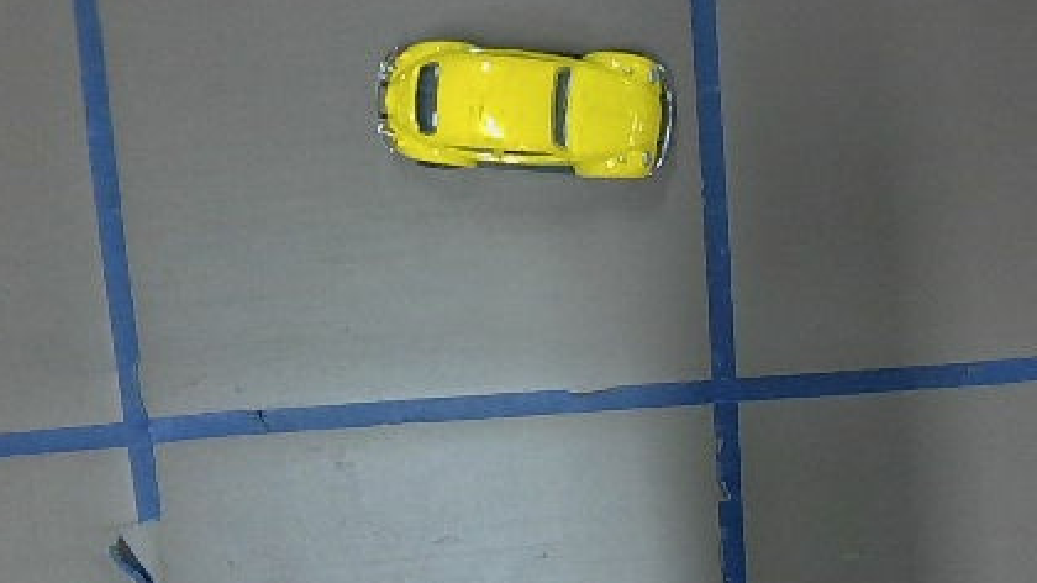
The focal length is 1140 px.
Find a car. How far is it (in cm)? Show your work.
Location: (458, 102)
Endpoints: (375, 98), (673, 119)
Size in the image = √((673 - 375)² + (119 - 98)²) = 299 px
True size ≈ 11.6 cm
Distance = focal length × true size / size in the image = 1140 × 11.6 / 299 = 44.2 cm
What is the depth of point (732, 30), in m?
0.454
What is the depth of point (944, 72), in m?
0.457
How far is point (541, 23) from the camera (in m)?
0.453
